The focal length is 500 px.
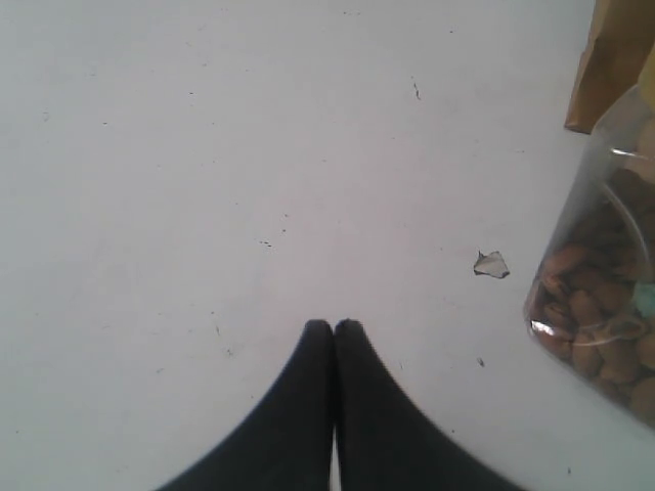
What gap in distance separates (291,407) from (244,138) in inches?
13.84

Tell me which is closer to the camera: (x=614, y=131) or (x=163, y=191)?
(x=614, y=131)

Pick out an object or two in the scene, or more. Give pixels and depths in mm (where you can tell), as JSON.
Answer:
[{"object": "clear nut-filled jar", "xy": [599, 308]}, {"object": "speckled white counter", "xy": [206, 153], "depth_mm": 398}]

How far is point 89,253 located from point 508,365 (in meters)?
0.257

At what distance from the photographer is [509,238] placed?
1.049 ft

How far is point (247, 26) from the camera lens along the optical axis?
573 mm

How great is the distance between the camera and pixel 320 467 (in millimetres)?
64

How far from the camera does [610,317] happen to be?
0.720 ft

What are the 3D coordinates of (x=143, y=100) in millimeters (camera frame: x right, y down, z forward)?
(-166, -111, 461)

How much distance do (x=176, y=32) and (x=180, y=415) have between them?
45.4 centimetres

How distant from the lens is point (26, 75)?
1.648 ft

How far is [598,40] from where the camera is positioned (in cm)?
35.7

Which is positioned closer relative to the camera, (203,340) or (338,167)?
(203,340)

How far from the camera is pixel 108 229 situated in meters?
0.339

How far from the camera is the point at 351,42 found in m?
0.533

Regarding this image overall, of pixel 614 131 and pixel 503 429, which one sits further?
pixel 503 429

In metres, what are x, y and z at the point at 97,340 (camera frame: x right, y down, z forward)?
(-0.124, 0.064, 0.276)

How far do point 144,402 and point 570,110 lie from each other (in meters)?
0.364
